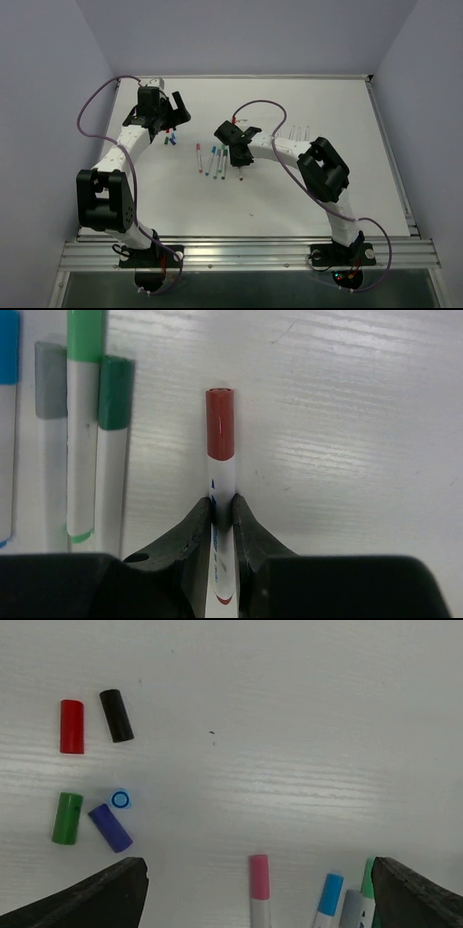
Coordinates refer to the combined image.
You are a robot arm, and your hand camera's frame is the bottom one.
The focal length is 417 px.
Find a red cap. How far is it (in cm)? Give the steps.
Location: (71, 727)
Opposite edges: (72, 700), (72, 753)
Size in the image = 753 − 700 = 53 px
Actual size ≈ 3.0 cm
Depth = focal length × actual size / size in the image = 417 × 3.0 / 53 = 23.6 cm
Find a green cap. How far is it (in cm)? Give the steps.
Location: (66, 819)
Opposite edges: (63, 844), (71, 793)
Size in the image = √((71 − 63)² + (844 − 793)²) = 52 px
Actual size ≈ 3.0 cm
Depth = focal length × actual size / size in the image = 417 × 3.0 / 52 = 24.1 cm
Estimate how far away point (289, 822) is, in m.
0.300
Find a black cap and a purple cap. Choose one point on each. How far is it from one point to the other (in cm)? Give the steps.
Black cap: at (118, 714), depth ≈ 24.6 cm
Purple cap: at (111, 827), depth ≈ 25.0 cm
Offset in the image plane ≈ 6.7 cm
Depth offset = 25.0 − 24.6 = 0.4 cm
Distance = √(offset in the image plane² + depth offset²) = √(6.7² + 0.4²) = 6.7 cm
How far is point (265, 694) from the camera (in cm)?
28.7
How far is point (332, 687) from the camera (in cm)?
30.7
